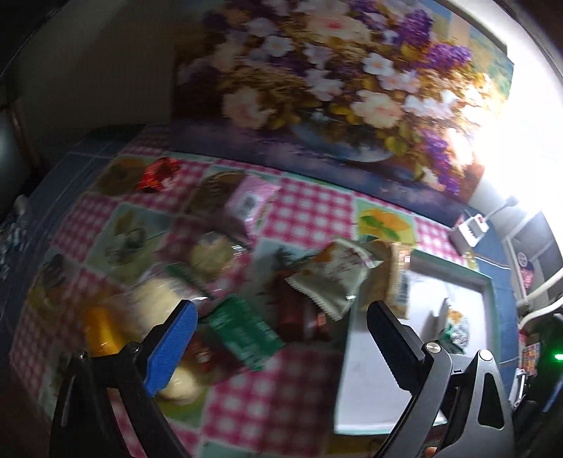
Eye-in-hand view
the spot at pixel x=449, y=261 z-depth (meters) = 0.25
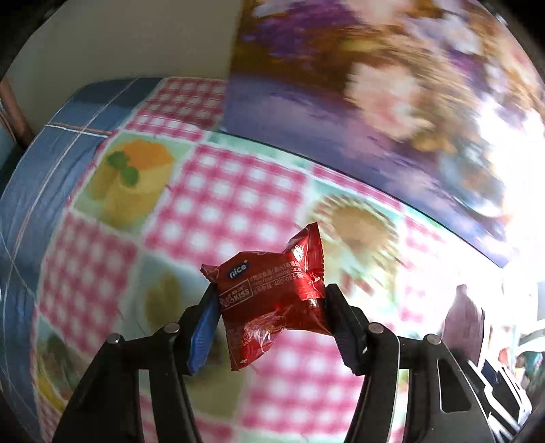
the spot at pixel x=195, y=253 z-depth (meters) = 0.16
